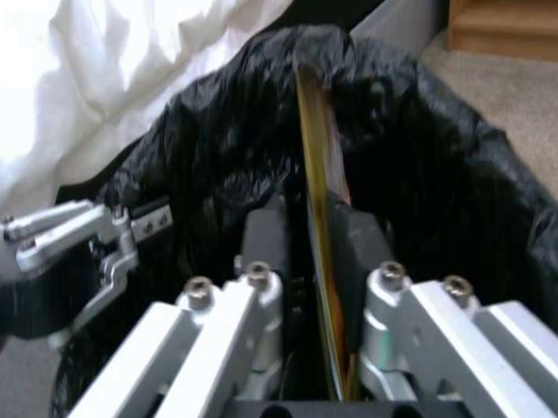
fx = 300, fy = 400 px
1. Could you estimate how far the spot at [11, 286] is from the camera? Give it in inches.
5.1in
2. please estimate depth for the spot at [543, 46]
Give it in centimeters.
74.6cm
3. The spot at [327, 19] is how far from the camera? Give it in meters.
0.684m
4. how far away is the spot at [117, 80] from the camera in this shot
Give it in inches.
16.2in
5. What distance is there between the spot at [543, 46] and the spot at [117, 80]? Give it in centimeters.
98.0cm
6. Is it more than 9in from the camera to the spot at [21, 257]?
no
